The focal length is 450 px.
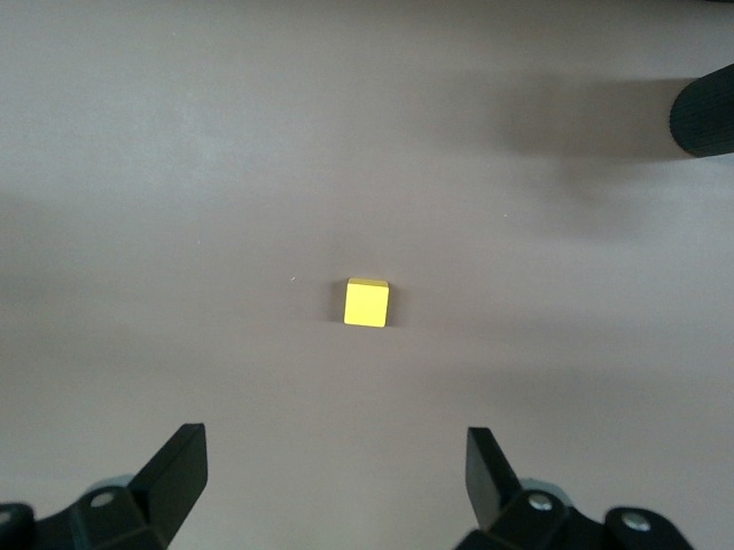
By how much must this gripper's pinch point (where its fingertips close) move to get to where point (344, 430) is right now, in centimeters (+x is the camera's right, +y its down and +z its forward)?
(-2.4, 15.2, 44.7)

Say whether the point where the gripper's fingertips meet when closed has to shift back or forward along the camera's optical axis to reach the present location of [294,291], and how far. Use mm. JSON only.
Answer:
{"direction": "forward", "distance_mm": 420}

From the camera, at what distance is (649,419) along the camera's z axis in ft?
1.98

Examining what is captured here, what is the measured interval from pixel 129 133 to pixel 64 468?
0.48m

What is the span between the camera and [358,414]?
1.993 ft

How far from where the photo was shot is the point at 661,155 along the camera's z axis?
552mm

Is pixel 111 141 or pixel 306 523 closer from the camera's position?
pixel 111 141

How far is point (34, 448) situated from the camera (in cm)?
62.2

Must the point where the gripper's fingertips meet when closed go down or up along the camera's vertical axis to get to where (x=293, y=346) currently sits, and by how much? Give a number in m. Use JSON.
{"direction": "down", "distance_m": 0.034}

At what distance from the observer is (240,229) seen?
0.57m

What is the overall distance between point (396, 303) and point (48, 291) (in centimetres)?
46.5

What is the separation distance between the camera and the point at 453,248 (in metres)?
0.57

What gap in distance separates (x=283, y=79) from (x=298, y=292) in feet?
0.88

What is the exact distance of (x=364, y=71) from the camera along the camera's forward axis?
543mm

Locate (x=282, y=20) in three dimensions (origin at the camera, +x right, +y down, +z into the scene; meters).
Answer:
(-0.106, -0.313, 0.536)

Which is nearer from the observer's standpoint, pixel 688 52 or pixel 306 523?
pixel 688 52

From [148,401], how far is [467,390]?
1.438ft

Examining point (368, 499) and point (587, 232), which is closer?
point (587, 232)

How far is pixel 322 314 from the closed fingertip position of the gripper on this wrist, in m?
0.43

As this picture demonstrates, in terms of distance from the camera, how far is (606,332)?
1.922 feet

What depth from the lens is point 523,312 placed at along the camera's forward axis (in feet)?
1.91

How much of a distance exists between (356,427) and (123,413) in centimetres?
32.5

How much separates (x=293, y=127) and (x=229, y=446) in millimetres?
440

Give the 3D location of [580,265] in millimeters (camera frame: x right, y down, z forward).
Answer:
(274, -15, 574)

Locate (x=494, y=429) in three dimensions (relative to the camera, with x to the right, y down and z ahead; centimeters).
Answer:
(17.2, 20.9, 60.7)
